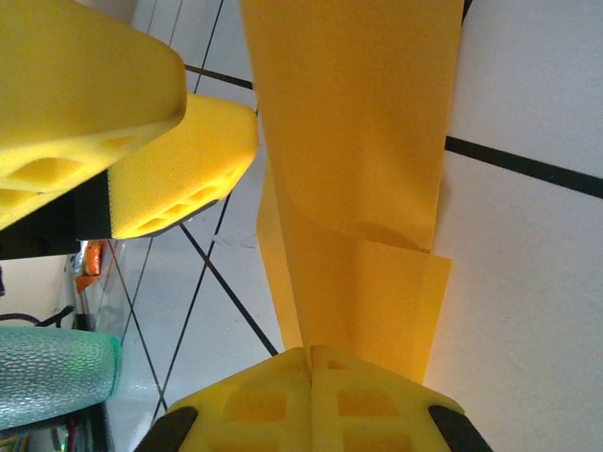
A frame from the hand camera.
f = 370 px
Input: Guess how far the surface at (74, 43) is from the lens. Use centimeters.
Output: 6.0 cm
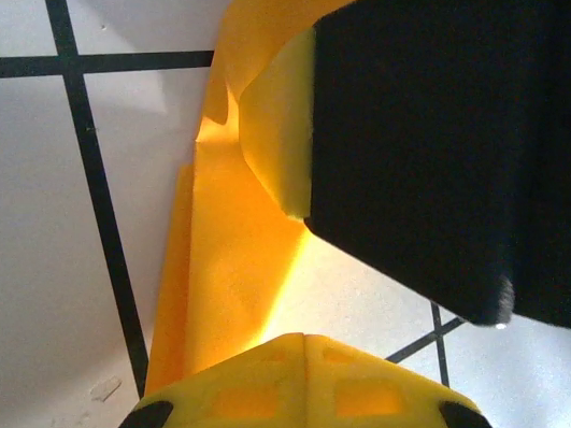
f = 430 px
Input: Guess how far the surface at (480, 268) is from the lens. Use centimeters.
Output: 6.1 cm
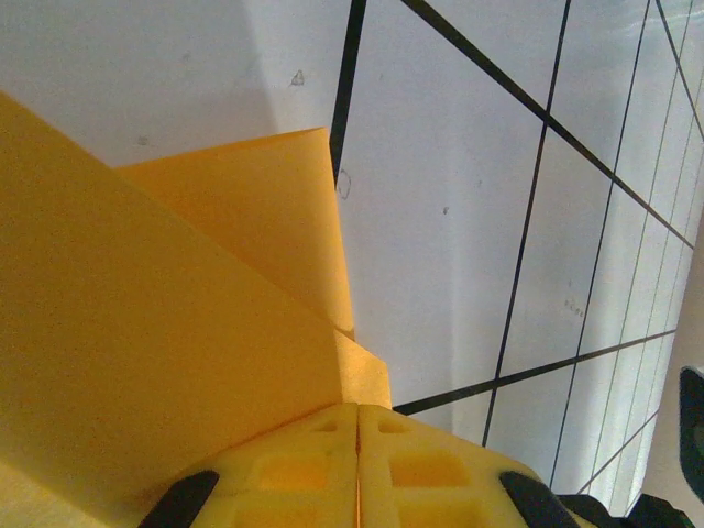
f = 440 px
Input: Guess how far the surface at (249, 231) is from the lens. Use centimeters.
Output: 7.2 cm
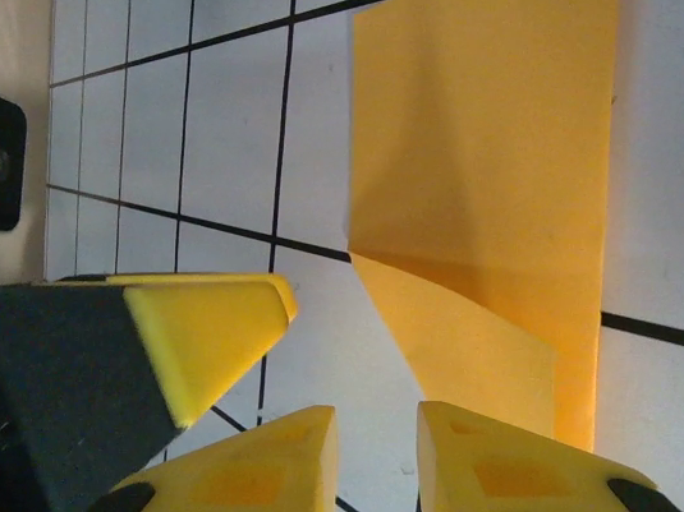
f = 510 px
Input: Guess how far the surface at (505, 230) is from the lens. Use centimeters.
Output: 15.0 cm
